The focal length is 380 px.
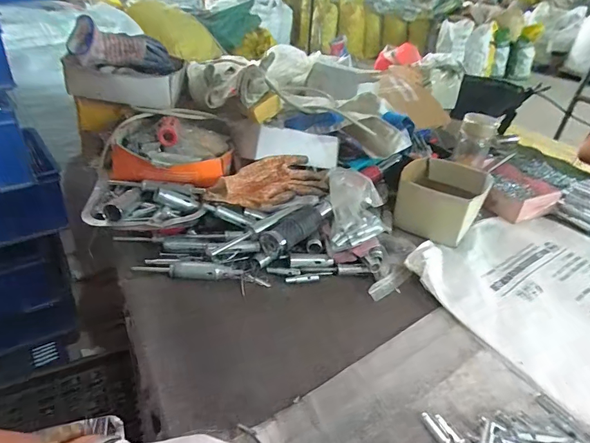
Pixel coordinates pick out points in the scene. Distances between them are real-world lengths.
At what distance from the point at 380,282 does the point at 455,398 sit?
0.605 ft

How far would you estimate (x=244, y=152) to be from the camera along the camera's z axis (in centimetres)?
69.1

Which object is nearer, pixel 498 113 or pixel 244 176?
pixel 244 176

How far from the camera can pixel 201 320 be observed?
0.485 m

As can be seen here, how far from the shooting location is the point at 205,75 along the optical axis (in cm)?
67.9

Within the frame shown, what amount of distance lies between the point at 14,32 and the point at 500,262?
46.42 inches

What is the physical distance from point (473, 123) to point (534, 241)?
0.254 meters

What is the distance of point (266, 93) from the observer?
0.643 meters

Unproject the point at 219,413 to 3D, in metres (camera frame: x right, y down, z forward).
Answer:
(-0.077, 0.198, 0.392)

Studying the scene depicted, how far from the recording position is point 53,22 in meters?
0.977

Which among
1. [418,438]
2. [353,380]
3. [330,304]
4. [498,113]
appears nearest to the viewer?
[418,438]

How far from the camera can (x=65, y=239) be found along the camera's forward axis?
1.103 m

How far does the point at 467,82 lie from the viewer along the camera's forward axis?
40.89 inches

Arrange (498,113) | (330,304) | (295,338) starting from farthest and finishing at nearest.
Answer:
(498,113) > (330,304) > (295,338)

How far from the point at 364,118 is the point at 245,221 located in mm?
287

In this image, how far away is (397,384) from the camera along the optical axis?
1.453ft

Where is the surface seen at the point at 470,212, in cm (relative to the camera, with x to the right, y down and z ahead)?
(30.0, -1.5, 65.0)

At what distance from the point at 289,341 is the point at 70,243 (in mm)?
929

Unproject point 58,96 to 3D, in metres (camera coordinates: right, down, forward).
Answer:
(-0.578, -0.305, 0.932)

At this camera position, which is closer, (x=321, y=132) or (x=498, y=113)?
(x=321, y=132)

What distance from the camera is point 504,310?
21.90 inches

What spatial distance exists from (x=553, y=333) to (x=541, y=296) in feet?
0.233

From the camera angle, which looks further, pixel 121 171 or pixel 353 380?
pixel 121 171
